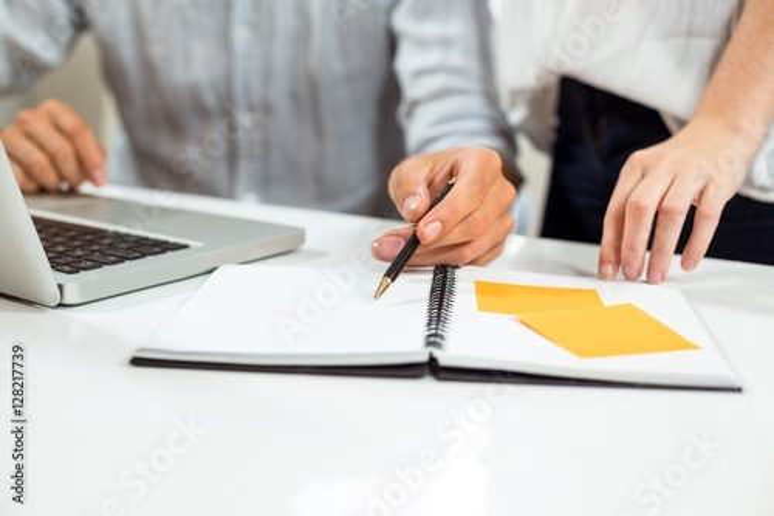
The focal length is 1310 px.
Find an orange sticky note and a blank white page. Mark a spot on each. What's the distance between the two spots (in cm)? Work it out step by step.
Orange sticky note: pixel (607, 332), depth ~ 67.8 cm
Blank white page: pixel (299, 316), depth ~ 68.9 cm
Difference across the image ~ 16.1 cm
Depth difference = 68.9 - 67.8 = 1.1 cm
Total distance = sqrt(difference across the image**2 + depth difference**2) = sqrt(16.1**2 + 1.1**2) = 16.1 cm
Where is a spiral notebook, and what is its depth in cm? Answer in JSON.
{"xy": [443, 326], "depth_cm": 66.7}
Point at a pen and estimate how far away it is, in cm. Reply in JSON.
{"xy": [407, 248], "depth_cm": 75.7}
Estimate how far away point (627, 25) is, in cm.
96.5
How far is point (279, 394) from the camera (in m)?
0.623
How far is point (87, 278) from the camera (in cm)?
72.9
